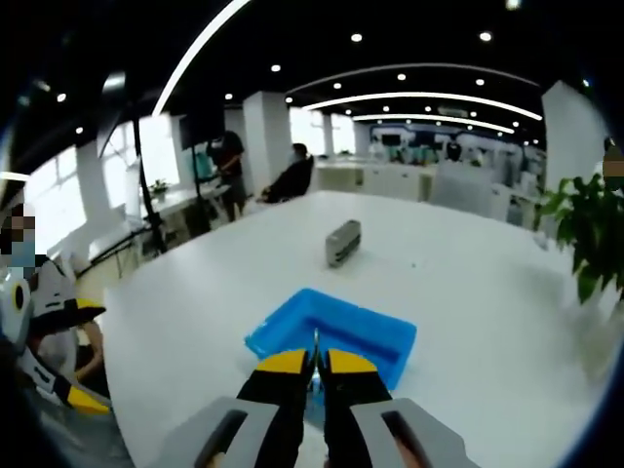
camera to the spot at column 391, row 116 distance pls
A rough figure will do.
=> ~437 cm
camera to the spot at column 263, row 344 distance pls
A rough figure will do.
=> ~24 cm
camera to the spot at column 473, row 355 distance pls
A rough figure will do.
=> ~20 cm
